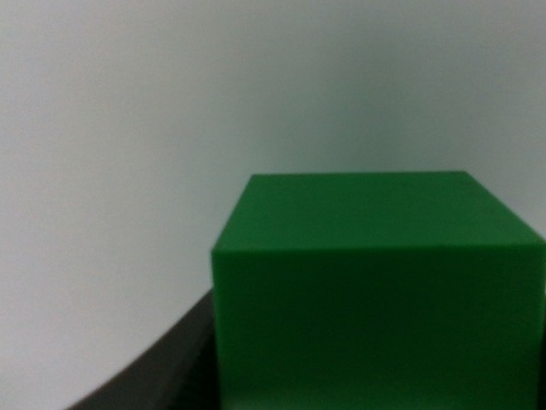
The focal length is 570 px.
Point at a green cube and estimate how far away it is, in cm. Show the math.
Position in the image: (378, 279)
Edge pixels: (214, 294), (545, 294)
Size in pixels = 545 - 214 = 331 px
Actual size ~ 6.3 cm
Depth = focal length * actual size / size in pixels = 570 * 6.3 / 331 = 10.8 cm
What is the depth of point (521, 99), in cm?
17.4
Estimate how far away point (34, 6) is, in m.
0.16
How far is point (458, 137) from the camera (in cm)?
17.5
